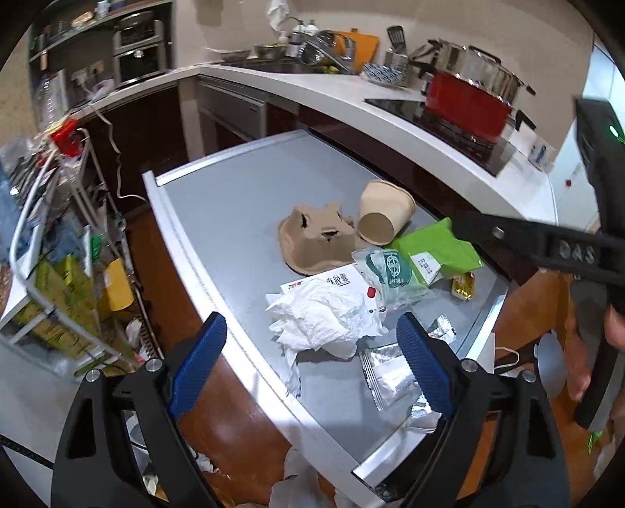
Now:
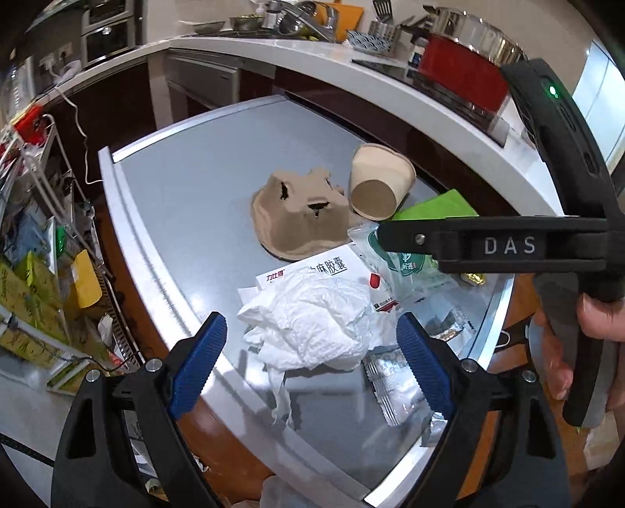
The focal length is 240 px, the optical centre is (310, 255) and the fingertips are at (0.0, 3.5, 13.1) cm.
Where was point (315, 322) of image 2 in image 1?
[319, 315]
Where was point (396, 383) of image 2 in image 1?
[384, 372]
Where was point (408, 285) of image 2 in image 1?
[394, 295]
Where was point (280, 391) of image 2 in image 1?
[292, 367]
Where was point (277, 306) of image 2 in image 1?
[294, 303]
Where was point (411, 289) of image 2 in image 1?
[395, 298]
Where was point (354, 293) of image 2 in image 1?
[349, 297]
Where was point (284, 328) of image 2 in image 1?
[298, 317]
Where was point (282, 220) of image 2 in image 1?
[301, 244]
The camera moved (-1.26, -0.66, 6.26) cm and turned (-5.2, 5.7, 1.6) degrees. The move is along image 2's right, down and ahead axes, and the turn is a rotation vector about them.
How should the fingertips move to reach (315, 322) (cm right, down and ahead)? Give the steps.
In image 1: (319, 315)
Lens distortion: small
With the camera's turn undone = (319, 315) rotated by (5.2, -5.7, -1.6) degrees = (296, 292)
Parallax in y = 292 - 322 = -30 px
Pixels from centre = 292 - 255 = 37 px
Depth = (focal length * move down - pixels from centre * move ahead) / parallax = (240 * (-0.66) - 37 * 6.26) / (-30) = (-158.4 - 231.62) / (-30) = -390.02 / (-30) = 13.0 cm
Right of the camera ~ 0.3 cm
Down from the camera ~ 3.8 cm
Offset = (right, down, depth) - fingertips = (0.3, 3.8, 13.0) - (0.0, 3.5, 13.1) = (0.3, 0.3, -0.1) cm
Between the fingers? yes
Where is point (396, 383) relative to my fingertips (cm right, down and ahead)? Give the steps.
In image 1: (384, 372)
Lens distortion: too large to triangulate
Estimated depth ~ 15.6 cm
Right of the camera ~ 6.6 cm
Down from the camera ~ 9.8 cm
Offset = (right, down, depth) - fingertips = (6.6, 9.8, 15.6) - (0.0, 3.5, 13.1) = (6.6, 6.3, 2.5) cm
Between the fingers? no
